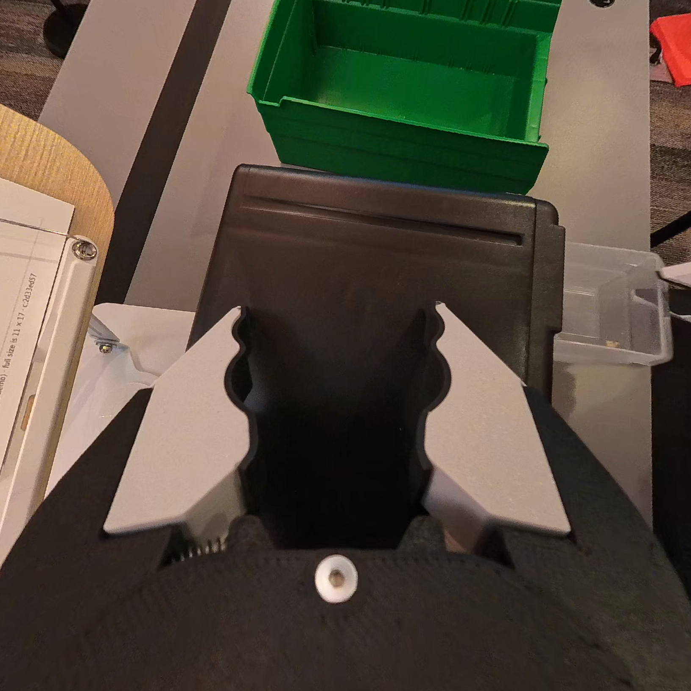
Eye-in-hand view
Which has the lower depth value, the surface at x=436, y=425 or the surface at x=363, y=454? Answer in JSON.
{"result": "surface at x=436, y=425"}

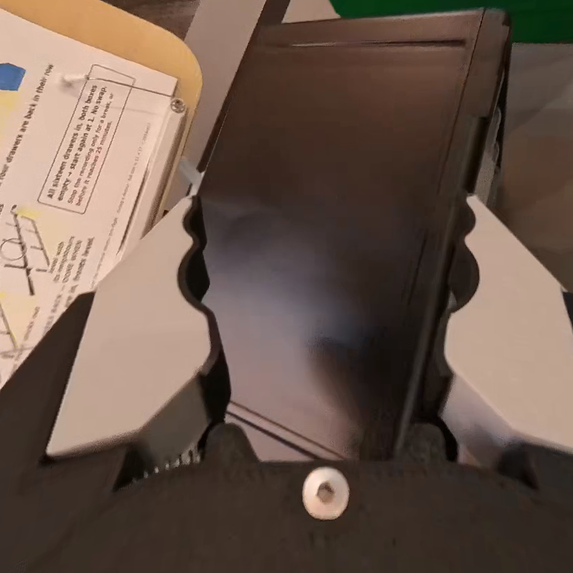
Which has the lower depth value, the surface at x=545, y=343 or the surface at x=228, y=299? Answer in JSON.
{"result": "surface at x=545, y=343"}

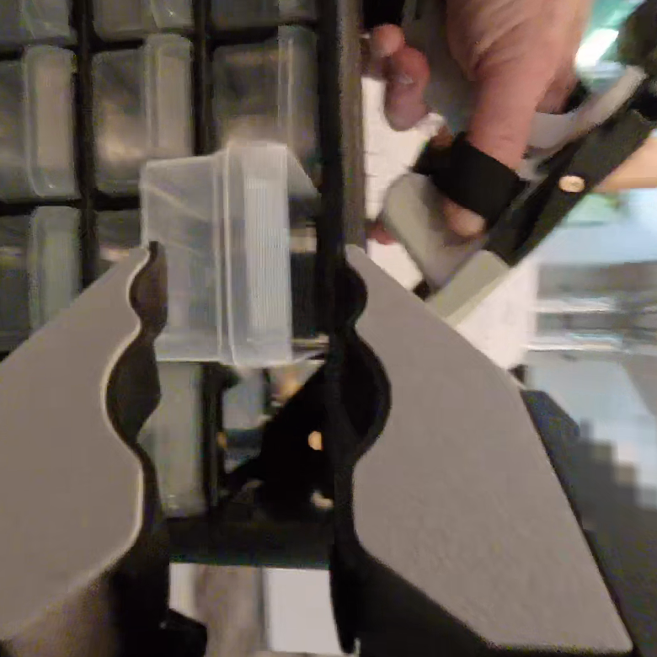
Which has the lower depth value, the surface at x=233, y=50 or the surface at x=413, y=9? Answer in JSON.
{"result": "surface at x=233, y=50"}

